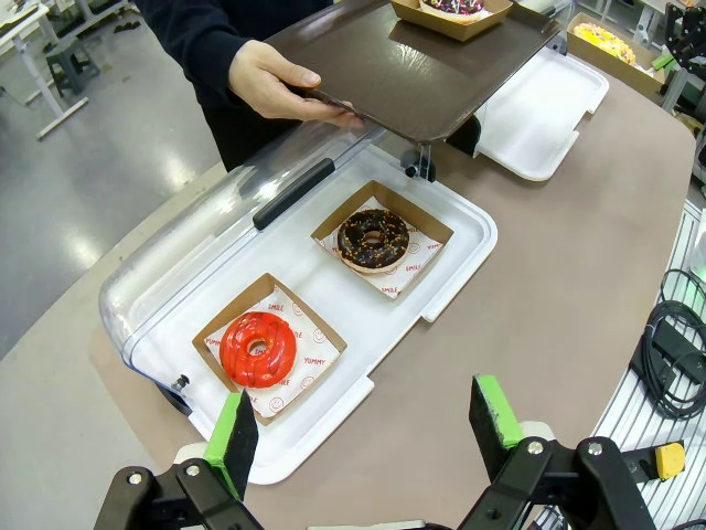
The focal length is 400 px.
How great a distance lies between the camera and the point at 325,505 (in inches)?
15.22

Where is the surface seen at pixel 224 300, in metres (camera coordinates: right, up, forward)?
(-0.166, -0.038, 0.499)

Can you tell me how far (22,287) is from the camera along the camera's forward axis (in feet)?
4.831

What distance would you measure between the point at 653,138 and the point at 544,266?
19.23 inches

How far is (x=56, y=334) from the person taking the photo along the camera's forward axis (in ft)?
4.384

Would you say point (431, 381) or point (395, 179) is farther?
point (395, 179)

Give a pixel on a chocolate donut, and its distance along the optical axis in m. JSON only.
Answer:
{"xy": [374, 239], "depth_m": 0.513}

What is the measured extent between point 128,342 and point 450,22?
1.682 feet

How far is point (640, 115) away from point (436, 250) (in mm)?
648

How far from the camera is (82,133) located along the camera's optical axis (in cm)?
198.6

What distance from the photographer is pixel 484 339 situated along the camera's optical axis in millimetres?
472

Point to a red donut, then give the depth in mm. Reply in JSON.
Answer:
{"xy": [259, 348], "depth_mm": 448}

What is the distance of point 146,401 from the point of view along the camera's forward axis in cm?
45.7

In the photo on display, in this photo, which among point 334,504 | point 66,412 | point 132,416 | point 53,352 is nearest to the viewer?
point 334,504

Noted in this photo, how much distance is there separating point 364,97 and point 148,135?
78.20 inches

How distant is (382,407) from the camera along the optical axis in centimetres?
43.9

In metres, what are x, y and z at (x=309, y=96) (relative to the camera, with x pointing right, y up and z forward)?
(-0.046, 0.184, 0.393)

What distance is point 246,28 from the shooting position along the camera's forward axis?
1.766 ft

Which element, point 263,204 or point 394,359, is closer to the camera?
point 263,204
